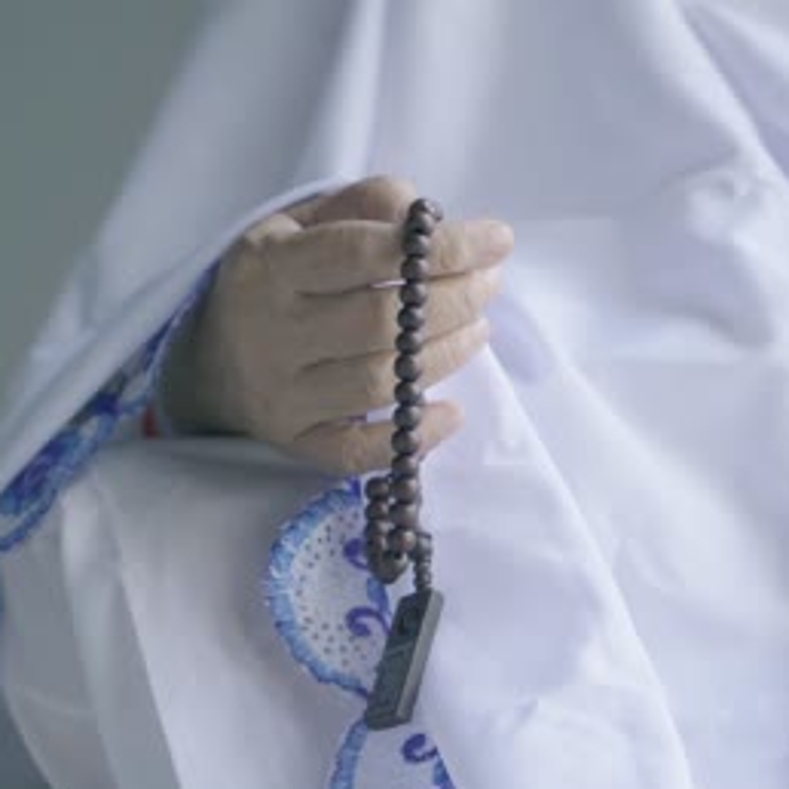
wondering how long the bead pendant at column 405, row 662 is Answer: Approx. 4.7cm
I'd like to know the width of the bead string at column 405, row 472. Answer: Approx. 0.9cm
Edge to edge, how wide is the bead pendant at column 405, row 662? Answer: Approx. 1.4cm
Report the depth value at the bead string at column 405, row 472. Answer: Approx. 97.9cm
Estimate the camera's range to the bead pendant at column 405, row 662. Answer: Approx. 96.2cm
Now find how far the bead pendant at column 405, row 662 is from the bead string at column 405, row 472. Answer: Approx. 6.2cm
